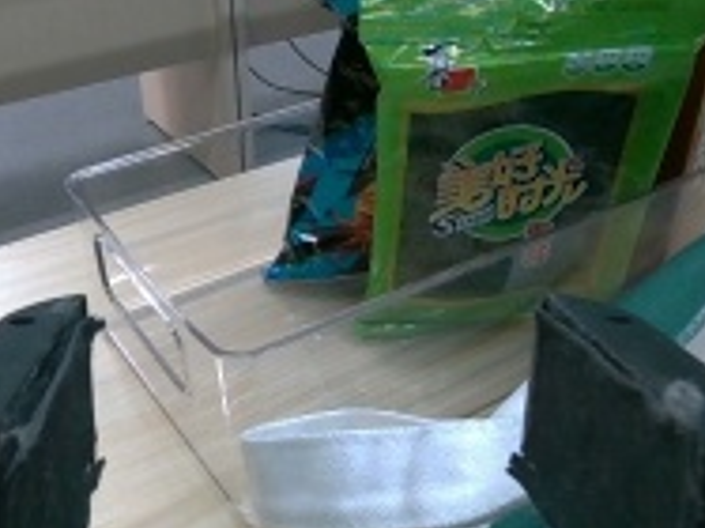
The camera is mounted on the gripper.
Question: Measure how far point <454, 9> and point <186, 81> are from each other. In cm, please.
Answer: 167.7 cm

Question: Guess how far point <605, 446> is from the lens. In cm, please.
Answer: 8.9 cm

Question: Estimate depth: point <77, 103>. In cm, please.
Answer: 235.4 cm

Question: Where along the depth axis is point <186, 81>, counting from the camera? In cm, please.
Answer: 186.8 cm

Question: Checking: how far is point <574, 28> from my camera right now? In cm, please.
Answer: 28.4 cm

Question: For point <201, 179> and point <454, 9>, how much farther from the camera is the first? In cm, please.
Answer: 11.6 cm

